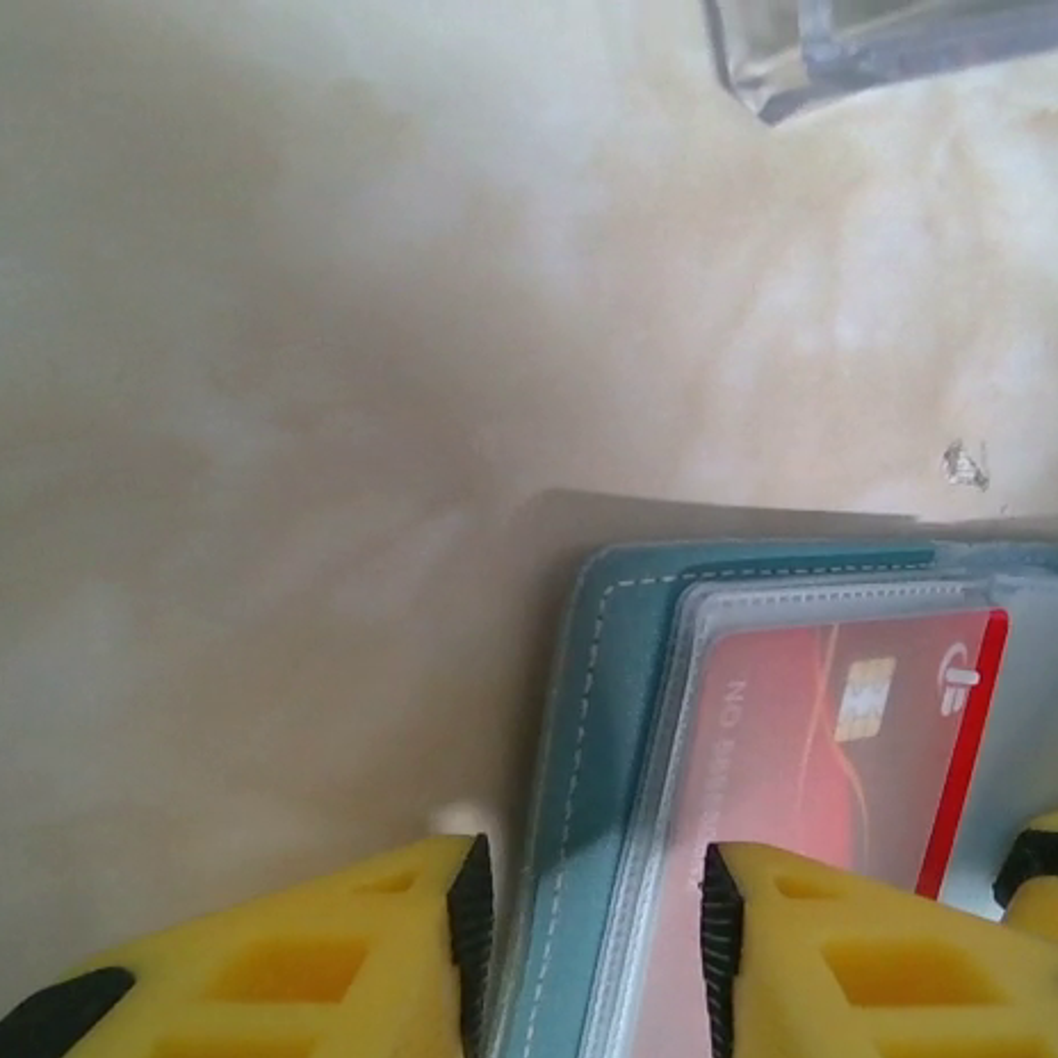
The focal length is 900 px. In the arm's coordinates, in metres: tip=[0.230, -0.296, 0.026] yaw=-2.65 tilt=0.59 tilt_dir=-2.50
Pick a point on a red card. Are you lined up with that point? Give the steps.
Red card: at (837, 730)
Going straight down, the gripper lands at: (576, 858)
Offset right in the image ≈ 0.038 m
Offset up in the image ≈ 0.005 m
Image right, in the arm's axes = (cos(yaw), sin(yaw)) = (cos(-2.65), sin(-2.65)) = (-0.882, -0.472)
Image up, in the arm's axes = (-sin(yaw), cos(yaw)) = (0.472, -0.882)
Move = offset right · image right + offset up · image up = 0.038 · (-0.882, -0.472) + 0.005 · (0.472, -0.882) = (-0.031, -0.022) m
Target = tip + move = (0.230, -0.296) + (-0.031, -0.022) = (0.199, -0.318) m
Distance to move = √((-0.031)² + (-0.022)²) = 0.038 m
Lined up (within 0.02 m)? 0.038 ≥ 0.02, so no
